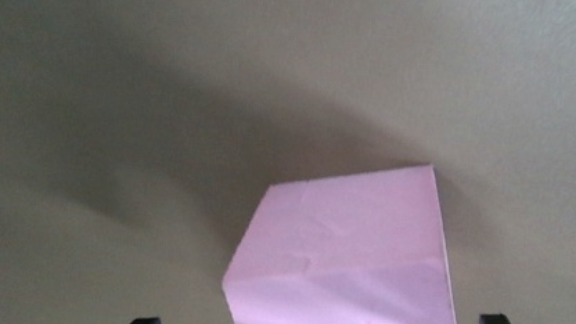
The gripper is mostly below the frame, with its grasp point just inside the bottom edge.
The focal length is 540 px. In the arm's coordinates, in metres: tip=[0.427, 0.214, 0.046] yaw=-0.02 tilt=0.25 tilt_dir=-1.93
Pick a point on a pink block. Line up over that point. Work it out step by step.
Pink block: at (337, 279)
Going straight down, the gripper lands at: (322, 323)
Gap right in the picture ≈ 0.006 m
Gap up in the picture ≈ 0.021 m
Picture right, in the arm's axes = (cos(yaw), sin(yaw)) = (cos(-0.02), sin(-0.02)) = (1.000, -0.020)
Picture up, in the arm's axes = (-sin(yaw), cos(yaw)) = (0.020, 1.000)
Move = gap right · picture right + gap up · picture up = 0.006 · (1.000, -0.020) + 0.021 · (0.020, 1.000) = (0.006, 0.021) m
Target = tip + move = (0.427, 0.214) + (0.006, 0.021) = (0.433, 0.235) m
Distance to move = √(0.006² + 0.021²) = 0.022 m
Lined up before the move (within 0.02 m)? 0.022 ≥ 0.02, so no
